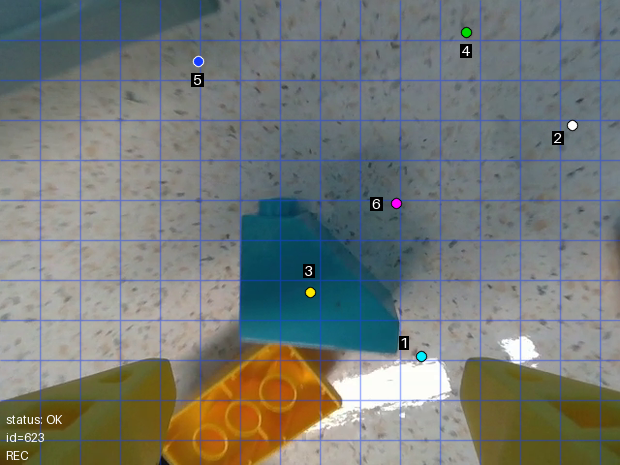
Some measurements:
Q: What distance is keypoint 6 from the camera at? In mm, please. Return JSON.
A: {"estimate_mm": 135}
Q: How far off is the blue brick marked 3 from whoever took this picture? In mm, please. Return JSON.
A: {"estimate_mm": 110}
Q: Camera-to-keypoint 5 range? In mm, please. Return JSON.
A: {"estimate_mm": 139}
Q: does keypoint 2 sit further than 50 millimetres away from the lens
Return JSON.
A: {"estimate": true}
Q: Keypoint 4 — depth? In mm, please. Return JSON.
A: {"estimate_mm": 126}
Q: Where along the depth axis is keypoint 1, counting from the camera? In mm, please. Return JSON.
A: {"estimate_mm": 140}
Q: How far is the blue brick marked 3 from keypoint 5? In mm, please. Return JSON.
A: {"estimate_mm": 95}
